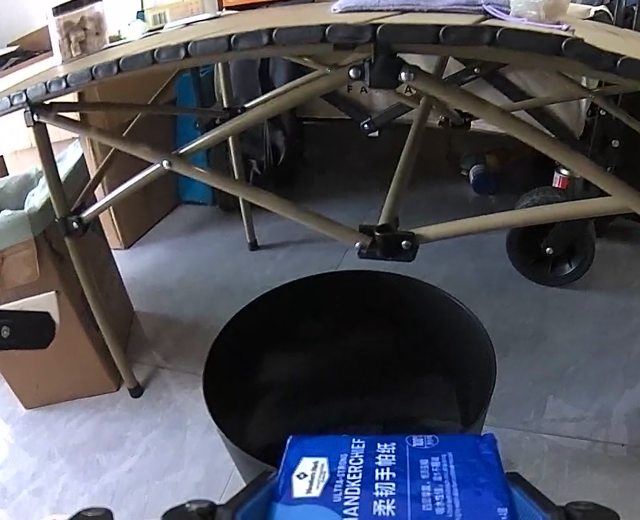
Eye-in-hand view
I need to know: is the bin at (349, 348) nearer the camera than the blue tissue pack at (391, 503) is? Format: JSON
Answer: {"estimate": false}
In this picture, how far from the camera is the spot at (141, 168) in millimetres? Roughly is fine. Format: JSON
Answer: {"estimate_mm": 1111}
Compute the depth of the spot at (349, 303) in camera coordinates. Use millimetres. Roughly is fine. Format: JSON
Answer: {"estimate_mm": 449}
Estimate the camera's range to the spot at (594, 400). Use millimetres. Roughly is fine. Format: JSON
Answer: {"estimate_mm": 597}
